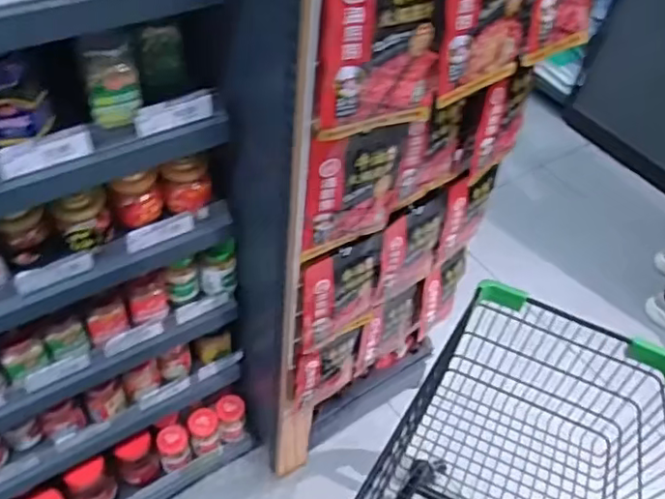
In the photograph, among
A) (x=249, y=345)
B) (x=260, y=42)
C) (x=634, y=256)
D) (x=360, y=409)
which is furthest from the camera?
(x=634, y=256)

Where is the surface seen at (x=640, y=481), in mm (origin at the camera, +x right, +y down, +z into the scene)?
(488, 367, 976)

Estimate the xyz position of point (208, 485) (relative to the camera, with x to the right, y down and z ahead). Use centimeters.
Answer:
(-28.5, 54.3, 141.5)

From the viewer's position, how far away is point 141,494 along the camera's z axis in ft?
4.338

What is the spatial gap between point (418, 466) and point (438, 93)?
0.695 meters

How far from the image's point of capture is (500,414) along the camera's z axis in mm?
1179

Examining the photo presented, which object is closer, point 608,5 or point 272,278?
point 272,278

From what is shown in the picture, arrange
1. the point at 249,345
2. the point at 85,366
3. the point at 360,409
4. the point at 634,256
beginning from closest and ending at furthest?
the point at 85,366
the point at 249,345
the point at 360,409
the point at 634,256

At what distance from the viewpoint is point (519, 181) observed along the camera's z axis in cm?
234.6

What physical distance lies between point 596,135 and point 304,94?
6.494 feet

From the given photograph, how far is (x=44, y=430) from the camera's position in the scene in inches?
43.48

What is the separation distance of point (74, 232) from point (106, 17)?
0.307 m

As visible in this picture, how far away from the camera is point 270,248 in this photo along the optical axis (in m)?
1.001

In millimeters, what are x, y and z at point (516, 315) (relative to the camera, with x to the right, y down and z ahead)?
(319, 115, 1068)

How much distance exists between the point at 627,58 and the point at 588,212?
554 mm

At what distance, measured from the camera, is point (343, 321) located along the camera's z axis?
1072 mm

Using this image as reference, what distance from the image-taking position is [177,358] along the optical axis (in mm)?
1201

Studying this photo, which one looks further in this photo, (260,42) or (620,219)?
(620,219)

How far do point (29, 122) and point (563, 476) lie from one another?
103.6 cm

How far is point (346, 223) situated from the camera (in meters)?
0.893

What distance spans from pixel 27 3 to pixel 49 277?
1.235 ft

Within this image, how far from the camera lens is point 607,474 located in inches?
43.29
